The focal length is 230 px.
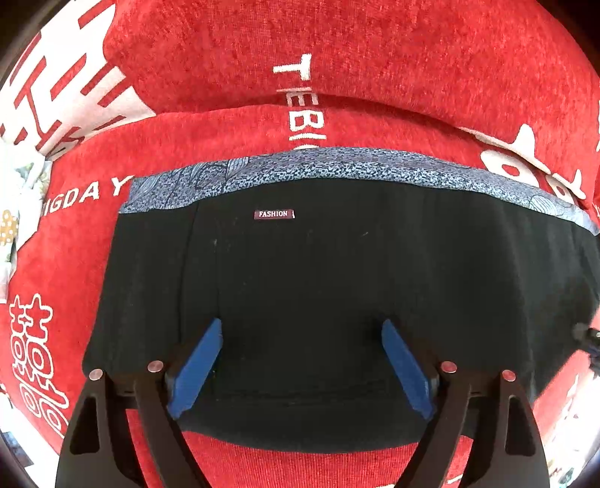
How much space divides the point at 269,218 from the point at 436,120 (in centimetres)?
20.5

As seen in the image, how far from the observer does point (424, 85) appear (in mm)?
144

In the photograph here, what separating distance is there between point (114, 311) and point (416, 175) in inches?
9.72

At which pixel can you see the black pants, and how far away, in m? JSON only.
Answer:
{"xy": [319, 282], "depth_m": 0.129}

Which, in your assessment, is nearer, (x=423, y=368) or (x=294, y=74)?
(x=423, y=368)

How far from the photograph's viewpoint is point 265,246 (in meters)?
0.137

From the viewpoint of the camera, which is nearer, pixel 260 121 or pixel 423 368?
pixel 423 368

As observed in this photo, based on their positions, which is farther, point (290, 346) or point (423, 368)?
point (290, 346)

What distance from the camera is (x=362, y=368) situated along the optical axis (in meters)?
0.112

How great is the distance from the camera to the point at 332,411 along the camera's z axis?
0.342ft

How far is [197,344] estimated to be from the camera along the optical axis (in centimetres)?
8.7

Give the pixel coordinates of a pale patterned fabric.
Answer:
[15,210]

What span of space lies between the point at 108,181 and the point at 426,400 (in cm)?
31.4

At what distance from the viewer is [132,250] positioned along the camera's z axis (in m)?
0.152

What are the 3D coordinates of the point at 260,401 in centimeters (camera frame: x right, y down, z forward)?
(-2.2, 8.1, 10.9)

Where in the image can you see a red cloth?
[394, 56]

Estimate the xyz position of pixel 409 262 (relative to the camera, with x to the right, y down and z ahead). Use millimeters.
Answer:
(65, 5, 129)

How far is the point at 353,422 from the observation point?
0.101 m

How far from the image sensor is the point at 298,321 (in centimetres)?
12.3

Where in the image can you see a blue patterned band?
[338, 165]

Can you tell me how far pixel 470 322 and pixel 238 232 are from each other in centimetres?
16.2
